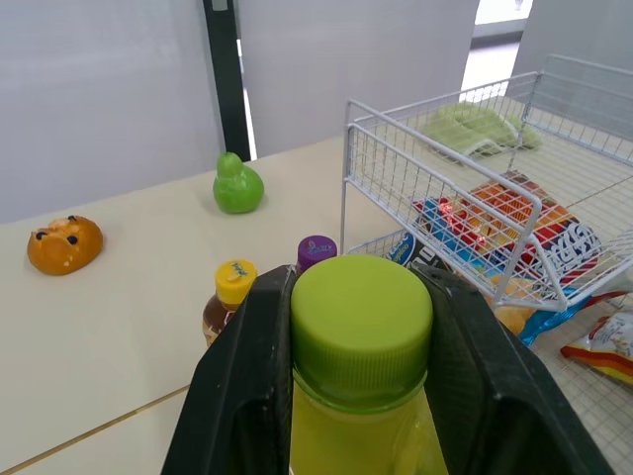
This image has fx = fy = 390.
Query: How far away from the viewer does the spot at pixel (x=373, y=339) sit?
Result: 2.9 inches.
Query: The spot at pixel (x=256, y=51) to the spot at pixel (x=458, y=321), how far?
Result: 32.6 inches.
Query: Tell me the depth offset from the spot at pixel (x=360, y=449) to the spot at pixel (x=512, y=328).
Result: 9.2 inches.
Query: Estimate the camera's range to the spot at pixel (x=330, y=262).
Result: 3.6 inches.
Query: What is the distance between the camera and the spot at pixel (x=256, y=51)?
Result: 30.9 inches.
